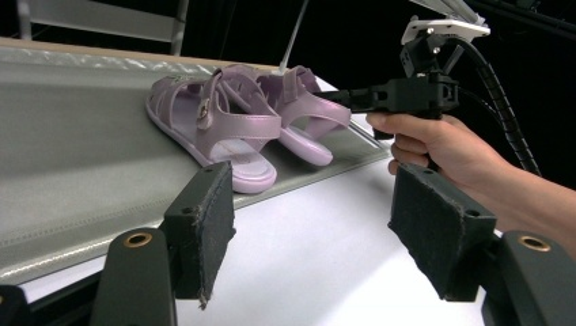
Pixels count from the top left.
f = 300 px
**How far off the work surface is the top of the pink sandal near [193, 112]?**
6.8 centimetres

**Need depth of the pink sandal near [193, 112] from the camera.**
29.2 centimetres

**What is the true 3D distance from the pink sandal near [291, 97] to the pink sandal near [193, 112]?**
9.9 centimetres

